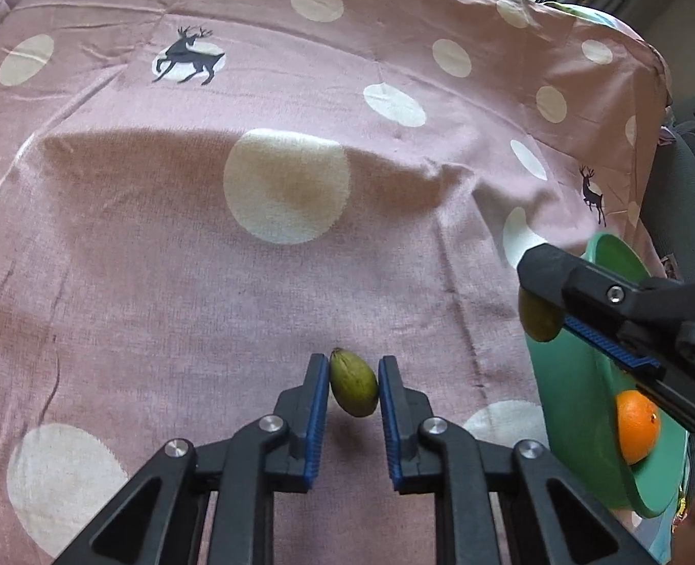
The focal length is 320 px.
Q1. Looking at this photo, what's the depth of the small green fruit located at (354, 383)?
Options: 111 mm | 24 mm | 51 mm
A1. 111 mm

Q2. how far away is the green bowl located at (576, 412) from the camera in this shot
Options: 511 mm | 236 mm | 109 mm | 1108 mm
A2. 109 mm

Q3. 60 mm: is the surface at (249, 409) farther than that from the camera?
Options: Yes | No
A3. Yes

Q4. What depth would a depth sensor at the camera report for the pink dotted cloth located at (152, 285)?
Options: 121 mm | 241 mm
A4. 121 mm

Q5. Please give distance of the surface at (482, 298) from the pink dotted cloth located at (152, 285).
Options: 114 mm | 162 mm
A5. 162 mm

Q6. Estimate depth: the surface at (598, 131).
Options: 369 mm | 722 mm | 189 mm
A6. 369 mm

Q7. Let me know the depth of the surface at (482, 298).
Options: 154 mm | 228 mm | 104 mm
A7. 154 mm

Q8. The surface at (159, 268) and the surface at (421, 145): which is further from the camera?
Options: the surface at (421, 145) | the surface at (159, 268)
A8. the surface at (421, 145)

